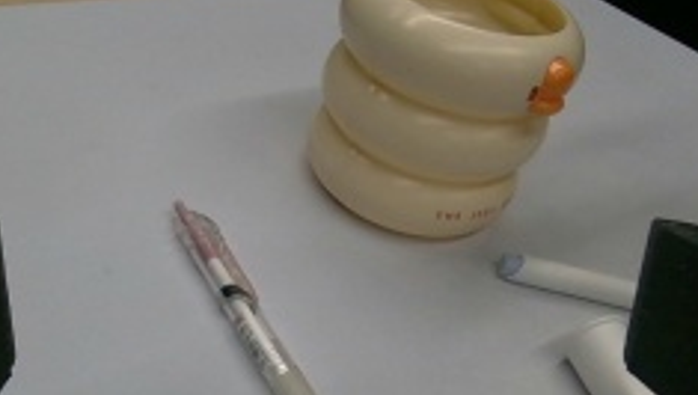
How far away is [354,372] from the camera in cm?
23.5

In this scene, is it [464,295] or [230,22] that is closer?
[464,295]

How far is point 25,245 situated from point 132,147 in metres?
0.080

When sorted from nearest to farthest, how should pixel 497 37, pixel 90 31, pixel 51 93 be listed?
pixel 497 37
pixel 51 93
pixel 90 31

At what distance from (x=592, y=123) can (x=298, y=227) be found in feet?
0.802

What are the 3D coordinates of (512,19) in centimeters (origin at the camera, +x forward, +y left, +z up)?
(31.5, -7.5, 8.2)

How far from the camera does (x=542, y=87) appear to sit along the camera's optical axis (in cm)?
25.5

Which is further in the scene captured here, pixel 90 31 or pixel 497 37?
pixel 90 31

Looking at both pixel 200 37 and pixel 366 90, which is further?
pixel 200 37

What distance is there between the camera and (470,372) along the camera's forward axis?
0.250 m

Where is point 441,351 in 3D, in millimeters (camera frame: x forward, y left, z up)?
(254, -35, -61)

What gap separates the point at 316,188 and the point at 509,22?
11.9 cm

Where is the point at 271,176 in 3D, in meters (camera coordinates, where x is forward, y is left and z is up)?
(0.313, 0.038, 0.010)

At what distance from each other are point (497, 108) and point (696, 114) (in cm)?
30.7

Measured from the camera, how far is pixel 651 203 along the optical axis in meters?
0.384

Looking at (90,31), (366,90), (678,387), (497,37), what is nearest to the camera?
(678,387)

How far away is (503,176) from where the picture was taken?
297mm

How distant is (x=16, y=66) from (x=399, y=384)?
0.257 meters

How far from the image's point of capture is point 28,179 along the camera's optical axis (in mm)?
267

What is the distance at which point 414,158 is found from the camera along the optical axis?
0.271 meters

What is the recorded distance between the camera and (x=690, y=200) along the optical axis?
0.396m

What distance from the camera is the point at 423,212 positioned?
11.25 inches

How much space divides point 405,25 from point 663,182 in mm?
233
